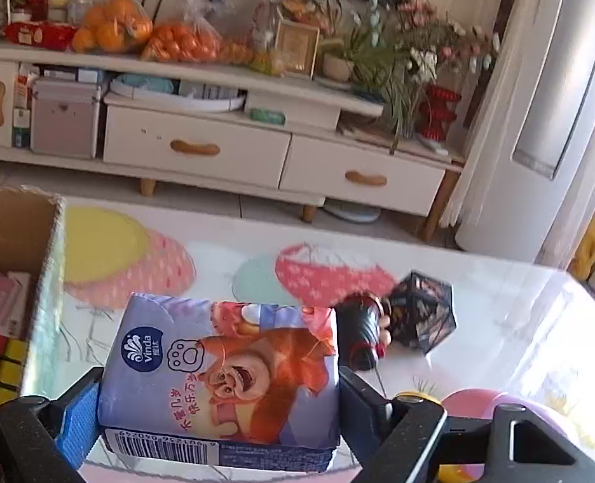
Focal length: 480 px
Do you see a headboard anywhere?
Nope
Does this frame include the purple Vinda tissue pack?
Yep
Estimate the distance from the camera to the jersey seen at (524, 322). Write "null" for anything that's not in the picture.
null
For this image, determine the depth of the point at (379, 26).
About 145.0 cm
